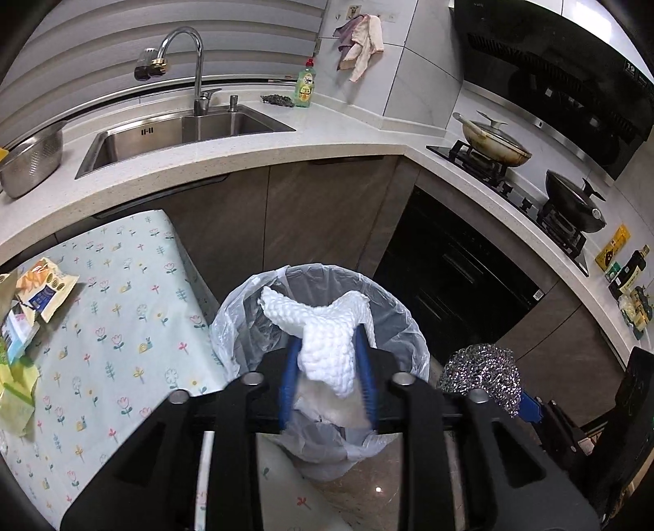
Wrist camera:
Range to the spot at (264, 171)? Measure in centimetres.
53.0

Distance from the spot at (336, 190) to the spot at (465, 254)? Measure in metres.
0.484

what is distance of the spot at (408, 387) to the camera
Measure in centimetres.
7.2

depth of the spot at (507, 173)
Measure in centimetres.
97.2

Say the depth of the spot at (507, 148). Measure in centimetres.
66.1

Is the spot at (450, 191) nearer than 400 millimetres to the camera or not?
no

